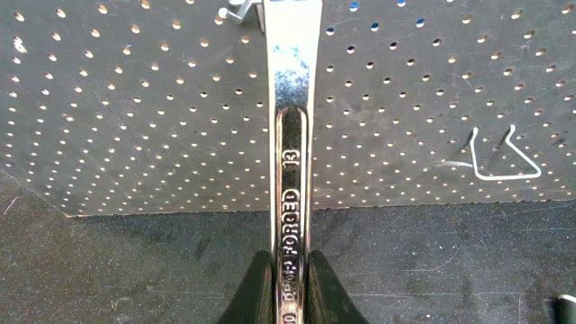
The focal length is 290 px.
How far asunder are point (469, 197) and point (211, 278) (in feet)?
0.940

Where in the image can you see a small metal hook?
[245, 11]

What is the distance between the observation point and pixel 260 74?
0.656 feet

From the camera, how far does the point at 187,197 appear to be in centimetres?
32.6

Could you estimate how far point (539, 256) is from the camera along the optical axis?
0.282 meters

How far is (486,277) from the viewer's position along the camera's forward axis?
10.90 inches

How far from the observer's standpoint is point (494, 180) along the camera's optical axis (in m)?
0.284

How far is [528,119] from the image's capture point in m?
0.223

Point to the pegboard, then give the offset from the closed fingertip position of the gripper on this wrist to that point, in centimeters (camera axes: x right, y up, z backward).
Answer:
(135, 107), offset (-11.4, 7.9, -12.9)

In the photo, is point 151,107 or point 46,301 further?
point 46,301

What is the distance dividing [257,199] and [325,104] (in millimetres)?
147

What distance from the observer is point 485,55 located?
184 mm

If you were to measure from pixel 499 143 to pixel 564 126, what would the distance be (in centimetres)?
4.3

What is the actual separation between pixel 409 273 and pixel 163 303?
25.2cm

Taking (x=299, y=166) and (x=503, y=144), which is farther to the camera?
(x=503, y=144)

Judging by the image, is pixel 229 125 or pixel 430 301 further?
pixel 430 301

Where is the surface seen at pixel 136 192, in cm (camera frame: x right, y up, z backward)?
(-16.0, -3.2, -32.0)

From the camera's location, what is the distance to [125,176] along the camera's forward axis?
299 mm

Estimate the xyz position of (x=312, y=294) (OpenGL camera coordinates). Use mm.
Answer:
(8, -33, -72)
